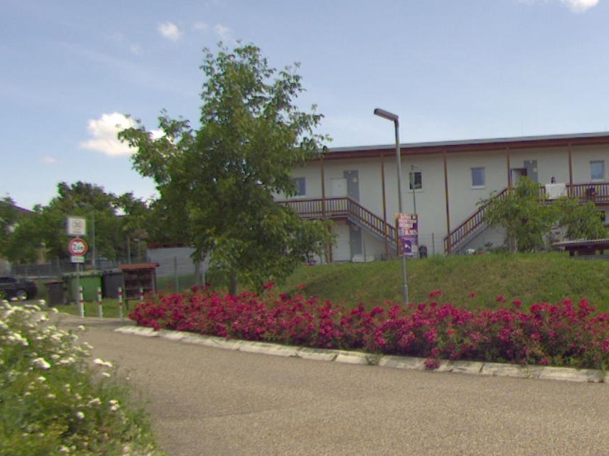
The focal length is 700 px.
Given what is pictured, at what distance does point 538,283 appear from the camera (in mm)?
15097

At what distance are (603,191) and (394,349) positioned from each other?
31256 mm

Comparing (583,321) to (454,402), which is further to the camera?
(583,321)

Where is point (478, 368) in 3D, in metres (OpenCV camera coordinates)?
(2.79, 2.20, 10.98)

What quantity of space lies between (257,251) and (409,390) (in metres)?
12.8

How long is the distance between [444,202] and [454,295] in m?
29.0

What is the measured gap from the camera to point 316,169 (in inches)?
1705

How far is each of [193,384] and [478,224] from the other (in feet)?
109

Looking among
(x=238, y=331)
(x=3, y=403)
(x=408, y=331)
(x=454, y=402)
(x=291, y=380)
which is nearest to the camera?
(x=3, y=403)

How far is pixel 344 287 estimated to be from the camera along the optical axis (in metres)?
19.0

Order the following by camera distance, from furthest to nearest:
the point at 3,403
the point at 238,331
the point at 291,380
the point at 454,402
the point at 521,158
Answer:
the point at 521,158, the point at 238,331, the point at 291,380, the point at 454,402, the point at 3,403

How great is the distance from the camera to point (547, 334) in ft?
35.2

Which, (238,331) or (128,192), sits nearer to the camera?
(238,331)

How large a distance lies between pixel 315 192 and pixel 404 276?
25631 mm

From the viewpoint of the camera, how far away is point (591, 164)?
39420 mm

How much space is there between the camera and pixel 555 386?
9.16 meters

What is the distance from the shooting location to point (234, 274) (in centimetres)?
1886

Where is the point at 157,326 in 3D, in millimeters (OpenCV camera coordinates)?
(-3409, 2272, 17430)

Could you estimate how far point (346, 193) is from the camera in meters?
42.8

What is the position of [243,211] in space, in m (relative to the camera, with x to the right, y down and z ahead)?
(-1.56, -0.41, 19.56)

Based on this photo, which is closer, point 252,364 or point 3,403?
point 3,403

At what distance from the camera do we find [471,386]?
9259mm

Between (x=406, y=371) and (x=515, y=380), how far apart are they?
1925mm
